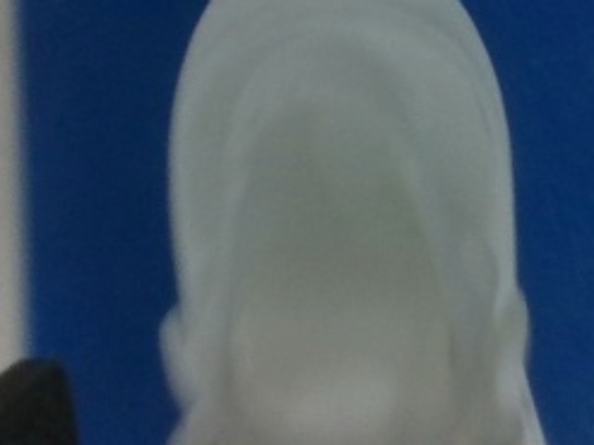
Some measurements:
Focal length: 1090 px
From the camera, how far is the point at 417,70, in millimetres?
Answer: Maybe 155 mm.
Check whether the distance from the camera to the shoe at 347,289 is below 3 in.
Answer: no
